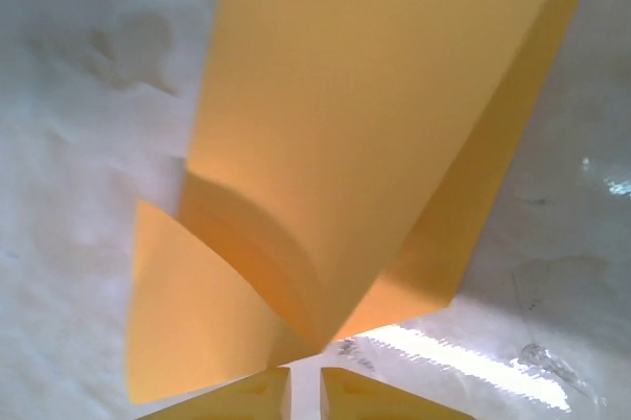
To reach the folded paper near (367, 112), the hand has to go right.
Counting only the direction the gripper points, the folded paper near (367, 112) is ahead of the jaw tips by 1.7 in.
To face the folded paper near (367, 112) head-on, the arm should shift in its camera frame up.
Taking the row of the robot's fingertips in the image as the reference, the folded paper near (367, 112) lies above it.
